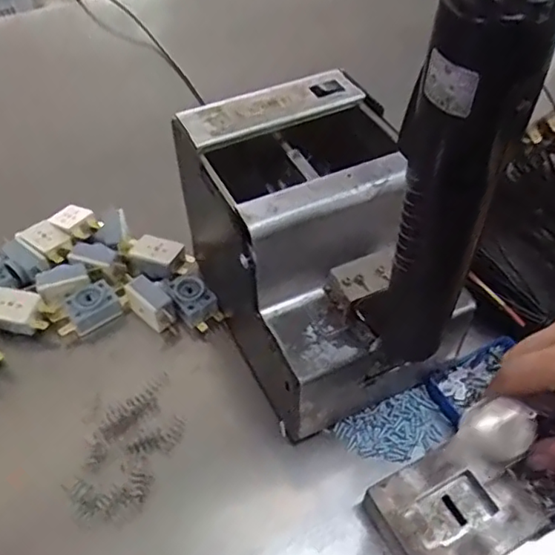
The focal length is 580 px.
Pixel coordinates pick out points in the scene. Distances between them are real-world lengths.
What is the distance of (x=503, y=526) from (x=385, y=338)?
120mm

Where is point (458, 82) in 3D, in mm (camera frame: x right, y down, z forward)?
(59, -63, 189)

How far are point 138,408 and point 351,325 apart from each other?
158mm

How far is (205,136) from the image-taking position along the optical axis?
0.36 m

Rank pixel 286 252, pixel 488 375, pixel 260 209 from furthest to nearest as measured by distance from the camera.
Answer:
1. pixel 488 375
2. pixel 286 252
3. pixel 260 209

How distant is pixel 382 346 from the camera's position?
336 mm

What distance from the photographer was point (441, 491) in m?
0.34

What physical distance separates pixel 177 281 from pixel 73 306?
79mm

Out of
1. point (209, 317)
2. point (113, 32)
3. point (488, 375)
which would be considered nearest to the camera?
point (488, 375)

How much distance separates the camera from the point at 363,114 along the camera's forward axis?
38.8 centimetres

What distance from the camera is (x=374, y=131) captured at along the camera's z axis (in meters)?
0.39

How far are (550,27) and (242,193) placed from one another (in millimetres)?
275

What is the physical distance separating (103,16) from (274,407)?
1.907 ft

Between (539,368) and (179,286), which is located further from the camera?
(179,286)

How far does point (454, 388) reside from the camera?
1.300 feet

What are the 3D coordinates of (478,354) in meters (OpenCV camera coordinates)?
(0.141, 0.054, 0.408)

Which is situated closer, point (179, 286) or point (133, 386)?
point (133, 386)

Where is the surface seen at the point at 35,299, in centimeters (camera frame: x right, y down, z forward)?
(-18.1, 1.6, 43.6)

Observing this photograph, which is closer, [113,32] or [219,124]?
[219,124]

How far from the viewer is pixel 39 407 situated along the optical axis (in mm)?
406

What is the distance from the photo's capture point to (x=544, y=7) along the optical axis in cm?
17.0

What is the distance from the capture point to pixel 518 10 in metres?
0.17

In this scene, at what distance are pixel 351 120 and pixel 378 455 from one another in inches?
8.75
